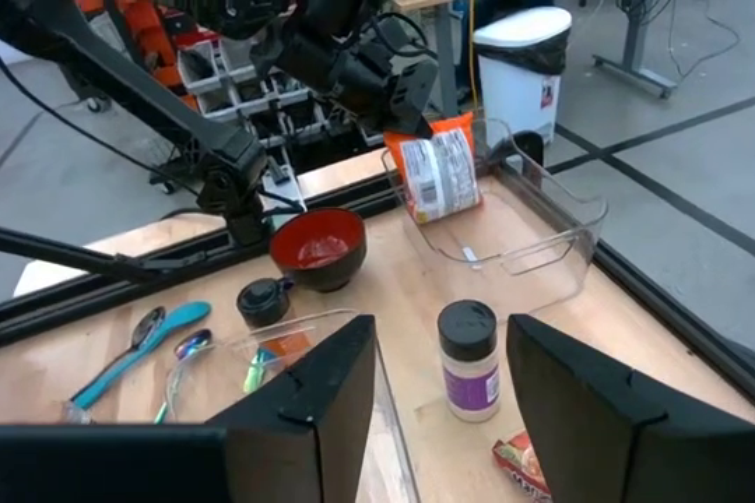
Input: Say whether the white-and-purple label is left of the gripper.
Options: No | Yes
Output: No
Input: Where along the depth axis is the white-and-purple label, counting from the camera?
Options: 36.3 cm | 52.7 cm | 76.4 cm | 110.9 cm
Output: 36.3 cm
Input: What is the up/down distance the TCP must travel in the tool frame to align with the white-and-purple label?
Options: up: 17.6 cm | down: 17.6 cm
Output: down: 17.6 cm
